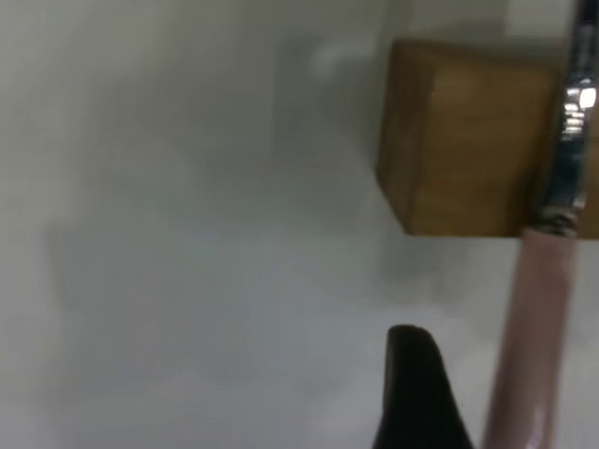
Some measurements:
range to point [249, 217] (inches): 6.8
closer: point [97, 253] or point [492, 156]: point [492, 156]
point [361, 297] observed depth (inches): 7.2
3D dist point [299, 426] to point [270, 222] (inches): 2.6
